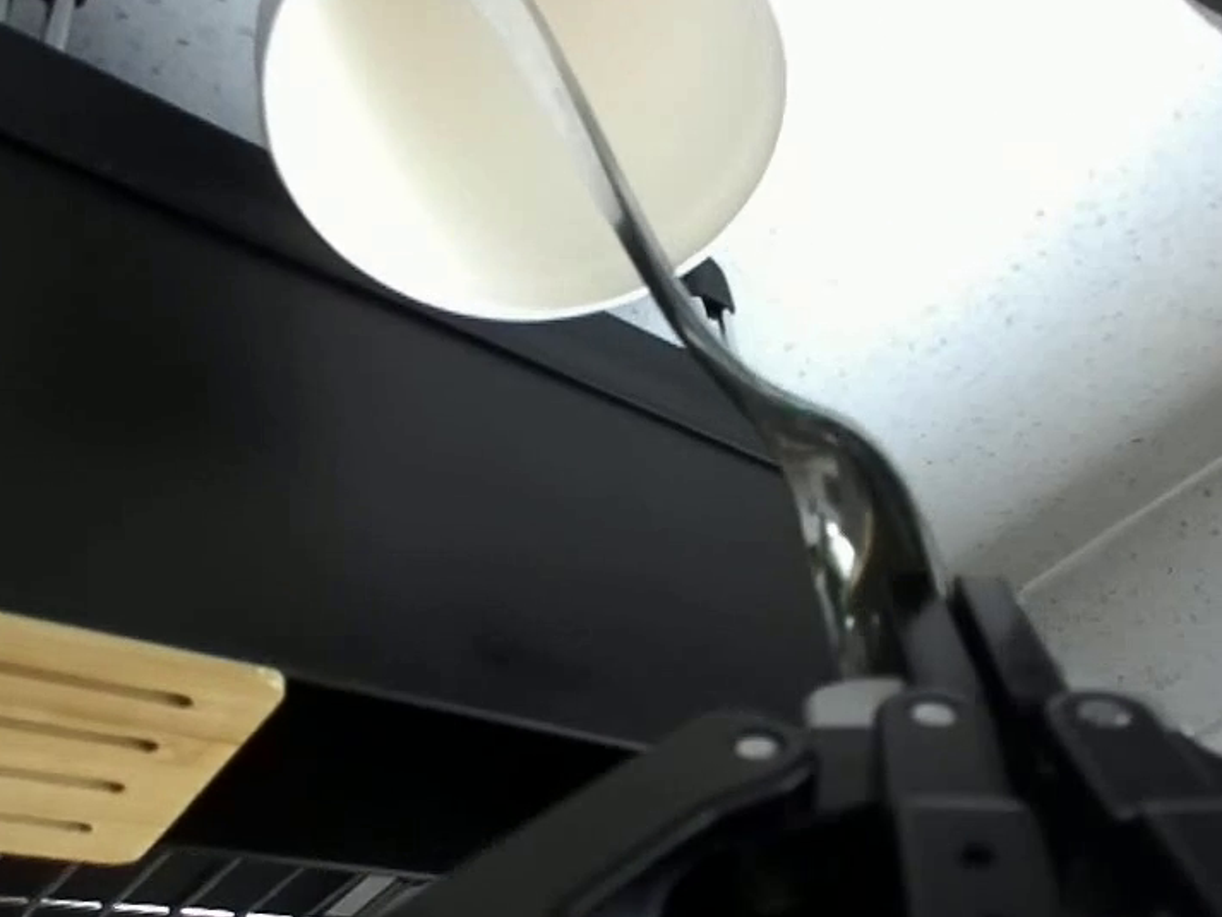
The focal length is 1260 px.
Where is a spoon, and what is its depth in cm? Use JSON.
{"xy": [864, 532], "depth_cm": 16.6}
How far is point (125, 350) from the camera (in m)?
0.21
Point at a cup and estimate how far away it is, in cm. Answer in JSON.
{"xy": [427, 204], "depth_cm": 23.2}
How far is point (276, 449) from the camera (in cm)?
22.3
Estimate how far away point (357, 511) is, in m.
0.23
